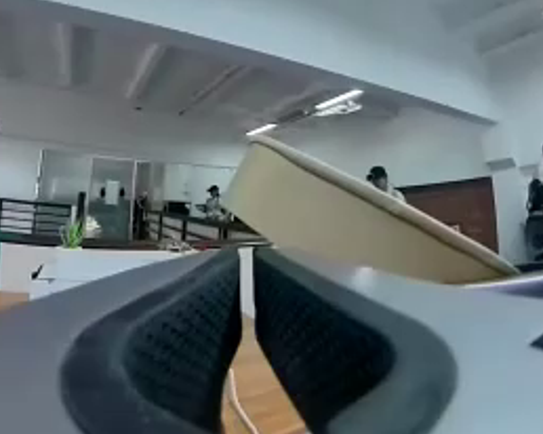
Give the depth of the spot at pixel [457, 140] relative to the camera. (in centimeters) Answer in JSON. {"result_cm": 454.2}
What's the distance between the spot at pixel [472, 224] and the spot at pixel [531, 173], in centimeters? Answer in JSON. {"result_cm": 113.1}
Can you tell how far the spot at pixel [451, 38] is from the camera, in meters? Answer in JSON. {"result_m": 3.135}
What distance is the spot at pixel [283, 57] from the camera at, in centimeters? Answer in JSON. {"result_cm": 180.0}
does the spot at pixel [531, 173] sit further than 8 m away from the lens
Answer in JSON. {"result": false}
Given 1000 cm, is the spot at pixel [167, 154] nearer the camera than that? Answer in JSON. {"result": true}
